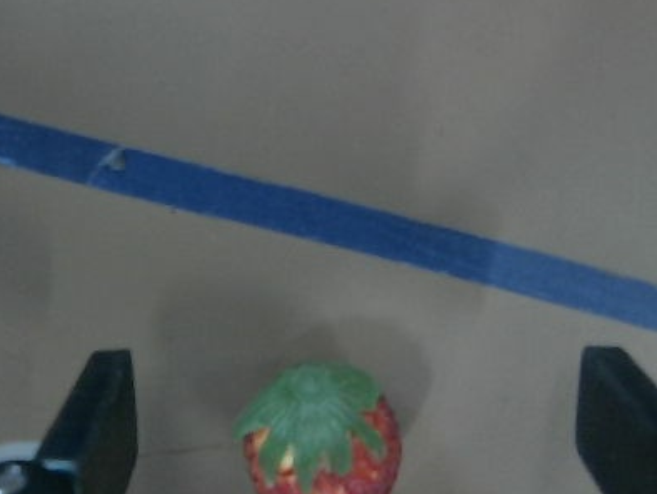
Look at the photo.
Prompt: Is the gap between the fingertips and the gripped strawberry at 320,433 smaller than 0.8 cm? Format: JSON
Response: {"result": false}

